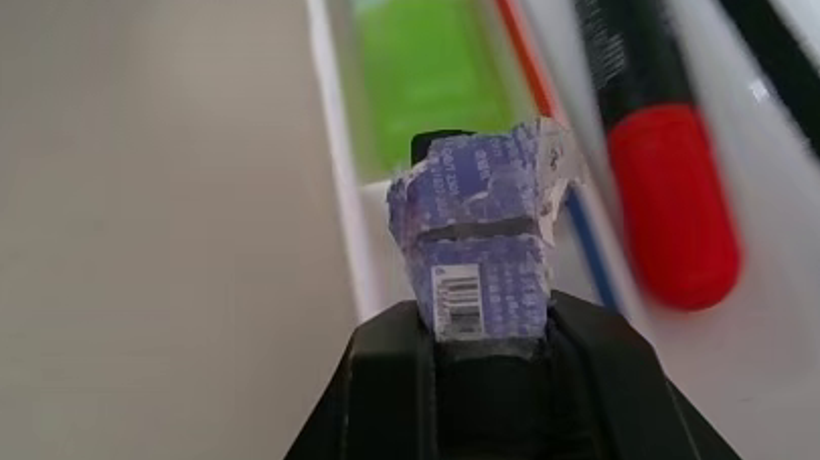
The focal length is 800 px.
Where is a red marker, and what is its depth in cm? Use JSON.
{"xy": [679, 221], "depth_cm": 13.3}
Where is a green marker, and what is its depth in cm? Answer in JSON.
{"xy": [432, 78], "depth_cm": 15.5}
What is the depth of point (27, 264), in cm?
16.2
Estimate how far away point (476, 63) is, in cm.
15.6
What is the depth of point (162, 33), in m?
0.195
